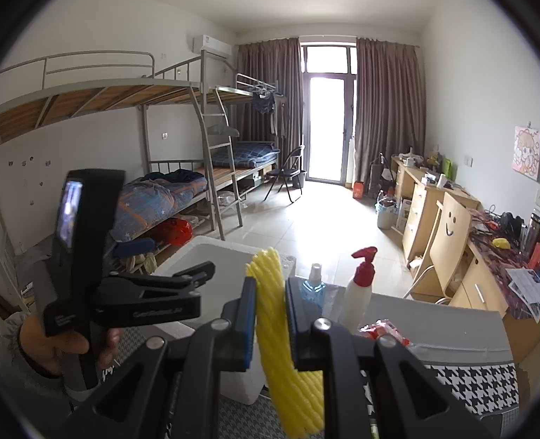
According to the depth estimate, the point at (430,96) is 2.13 metres from the camera.
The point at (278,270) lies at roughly 0.13 metres from the camera.
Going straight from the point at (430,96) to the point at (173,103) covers 3.68 metres.
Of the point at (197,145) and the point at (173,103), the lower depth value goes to the point at (173,103).
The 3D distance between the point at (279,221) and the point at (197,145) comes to 1.81 metres.
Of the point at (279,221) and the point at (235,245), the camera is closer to the point at (235,245).
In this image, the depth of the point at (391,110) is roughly 2.71 metres.
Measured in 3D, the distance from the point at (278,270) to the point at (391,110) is 3.68 metres.
